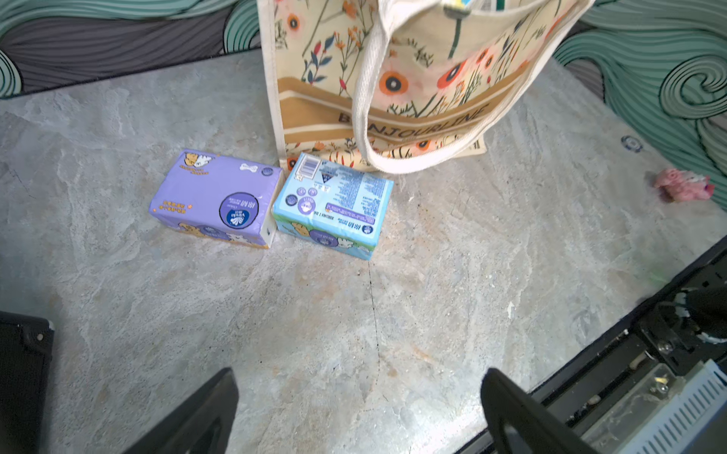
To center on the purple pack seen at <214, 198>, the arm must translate left.
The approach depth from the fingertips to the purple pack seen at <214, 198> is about 0.24m.
